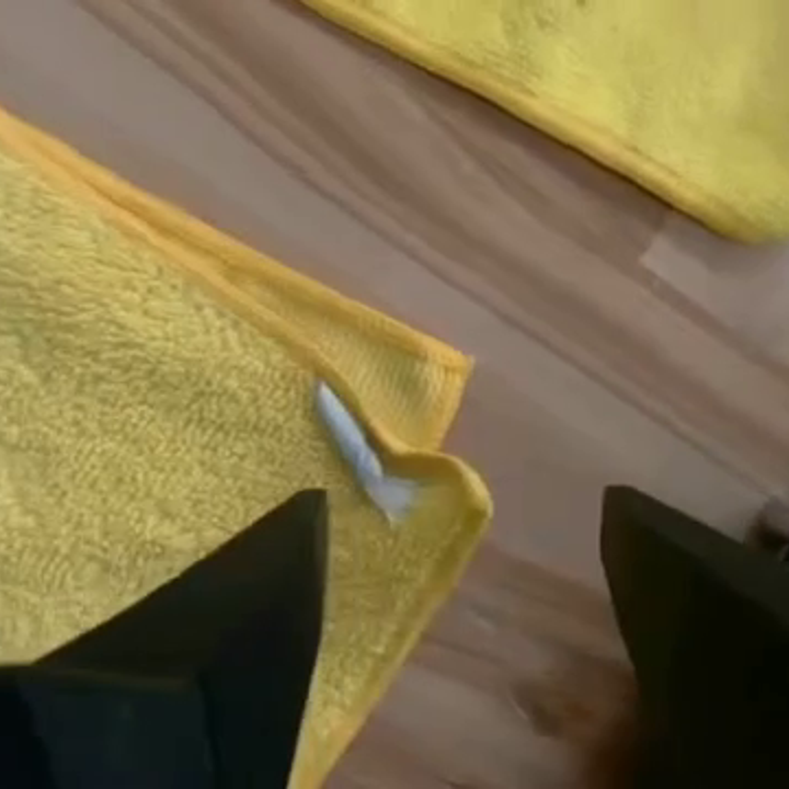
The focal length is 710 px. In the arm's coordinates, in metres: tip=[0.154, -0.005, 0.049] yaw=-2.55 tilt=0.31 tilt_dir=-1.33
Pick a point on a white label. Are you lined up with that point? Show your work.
White label: at (358, 448)
Spot straight below the gripper: (415, 456)
Gap right in the image ≈ -0.013 m
Gap up in the image ≈ 0.002 m
Image right, in the arm's axes = (cos(yaw), sin(yaw)) = (cos(-2.55), sin(-2.55)) = (-0.830, -0.558)
Image up, in the arm's axes = (-sin(yaw), cos(yaw)) = (0.558, -0.830)
Move = gap right × image right + gap up × image up = -0.013 × (-0.830, -0.558) + 0.002 × (0.558, -0.830) = (0.012, 0.006) m
Goal = tip + move = (0.154, -0.005) + (0.012, 0.006) = (0.166, 0.001) m
Length of the move = √(0.012² + 0.006²) = 0.013 m
Lined up (within 0.02 m)? 0.013 < 0.02, so yes
